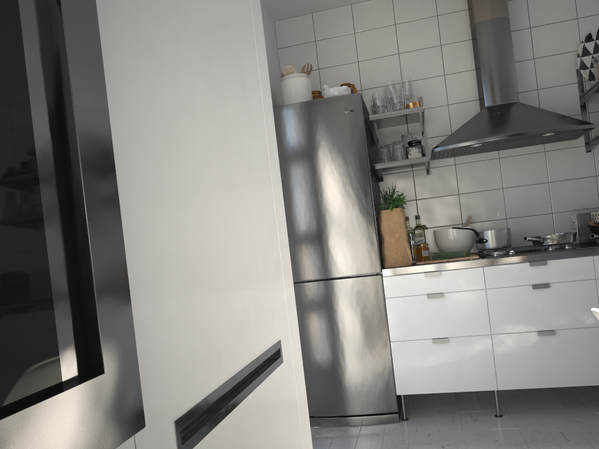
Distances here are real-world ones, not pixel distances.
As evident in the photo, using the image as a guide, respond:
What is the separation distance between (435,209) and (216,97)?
8.95 ft

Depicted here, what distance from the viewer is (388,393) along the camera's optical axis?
2797mm

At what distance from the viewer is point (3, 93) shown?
39cm

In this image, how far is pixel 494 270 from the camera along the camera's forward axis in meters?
2.67

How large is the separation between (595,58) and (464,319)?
66.8 inches

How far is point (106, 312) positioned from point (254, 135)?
2.03 ft

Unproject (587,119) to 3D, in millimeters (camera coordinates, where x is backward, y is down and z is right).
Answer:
(-3145, -760, 1744)

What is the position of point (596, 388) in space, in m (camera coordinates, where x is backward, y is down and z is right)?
(-2.98, 0.83, 1.71)

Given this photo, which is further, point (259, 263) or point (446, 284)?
point (446, 284)

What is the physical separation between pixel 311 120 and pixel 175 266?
234 cm

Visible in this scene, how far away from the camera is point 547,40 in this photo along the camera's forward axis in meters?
3.19

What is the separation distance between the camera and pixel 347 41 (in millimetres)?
3462

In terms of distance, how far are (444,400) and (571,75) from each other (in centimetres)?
212

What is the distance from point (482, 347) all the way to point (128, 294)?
2.51m

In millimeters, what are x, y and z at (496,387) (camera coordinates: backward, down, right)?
(-2680, 741, 1018)

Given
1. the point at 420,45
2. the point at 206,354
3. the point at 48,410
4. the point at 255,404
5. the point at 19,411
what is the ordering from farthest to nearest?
the point at 420,45
the point at 255,404
the point at 206,354
the point at 48,410
the point at 19,411

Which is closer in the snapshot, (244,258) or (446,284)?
(244,258)

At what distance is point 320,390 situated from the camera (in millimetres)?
2867

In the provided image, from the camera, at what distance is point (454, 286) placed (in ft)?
8.91

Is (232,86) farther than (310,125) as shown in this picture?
No

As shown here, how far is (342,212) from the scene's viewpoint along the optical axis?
2817 mm

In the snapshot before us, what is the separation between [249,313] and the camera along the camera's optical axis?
2.82ft

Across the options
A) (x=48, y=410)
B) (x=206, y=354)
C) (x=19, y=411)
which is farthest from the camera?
(x=206, y=354)
